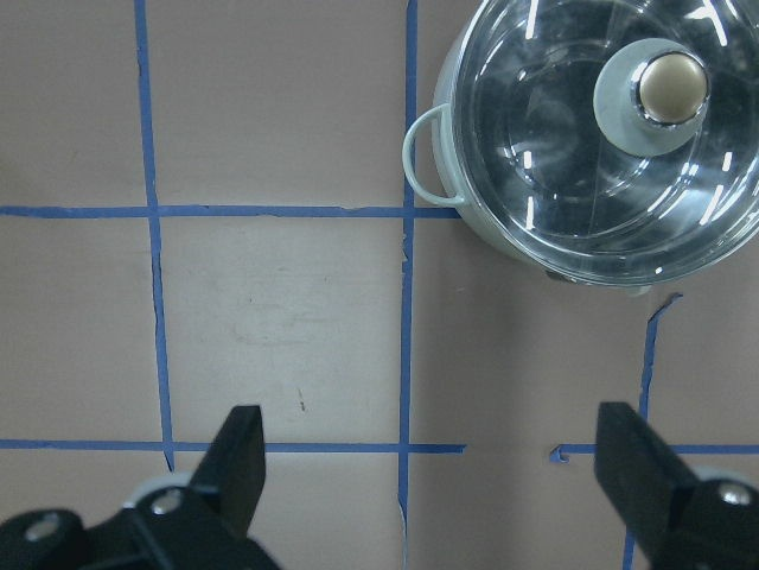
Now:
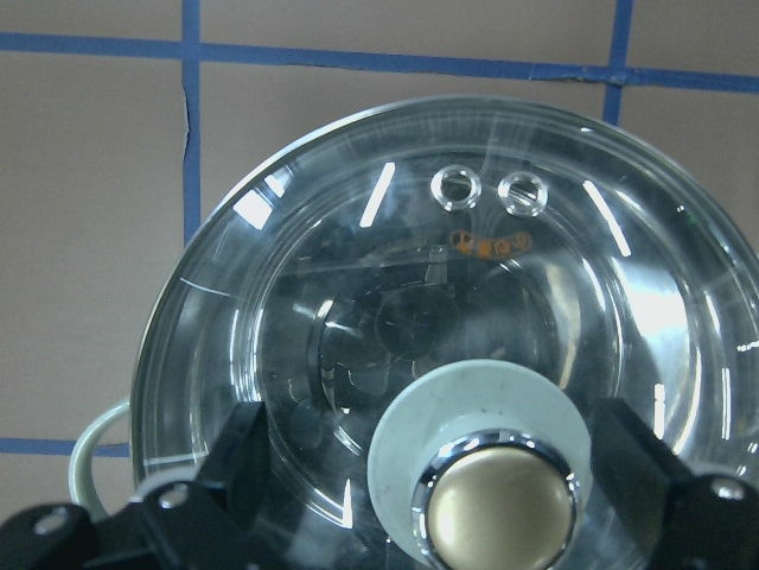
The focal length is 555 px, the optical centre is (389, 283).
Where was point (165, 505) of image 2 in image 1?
on the gripper
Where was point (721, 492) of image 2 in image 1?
on the gripper
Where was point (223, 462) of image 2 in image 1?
on the gripper
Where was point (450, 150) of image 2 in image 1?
out of view
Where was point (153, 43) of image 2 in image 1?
out of view
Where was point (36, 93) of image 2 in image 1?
out of view
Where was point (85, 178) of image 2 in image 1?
[343, 24]
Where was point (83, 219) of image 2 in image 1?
[341, 51]
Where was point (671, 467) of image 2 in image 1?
on the gripper
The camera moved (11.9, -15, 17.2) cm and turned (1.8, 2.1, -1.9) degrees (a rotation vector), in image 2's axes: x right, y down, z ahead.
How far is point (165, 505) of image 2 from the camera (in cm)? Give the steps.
Same point in image 1: it moves with the camera, so can't triangulate
Estimated depth ≈ 9.6 cm
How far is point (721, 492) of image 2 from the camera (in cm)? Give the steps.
Same point in image 1: it moves with the camera, so can't triangulate
Estimated depth ≈ 9.8 cm
